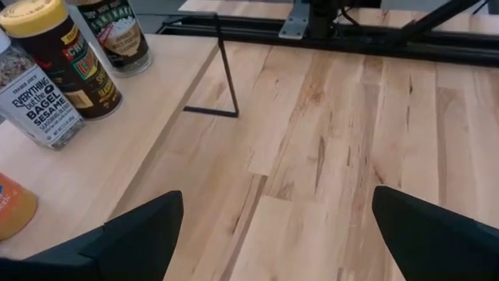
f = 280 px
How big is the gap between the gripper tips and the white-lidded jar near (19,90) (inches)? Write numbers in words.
ten inches
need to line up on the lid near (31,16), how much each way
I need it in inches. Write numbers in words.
left seven inches; up three inches
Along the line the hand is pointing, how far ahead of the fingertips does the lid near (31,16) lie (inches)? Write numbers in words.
five inches
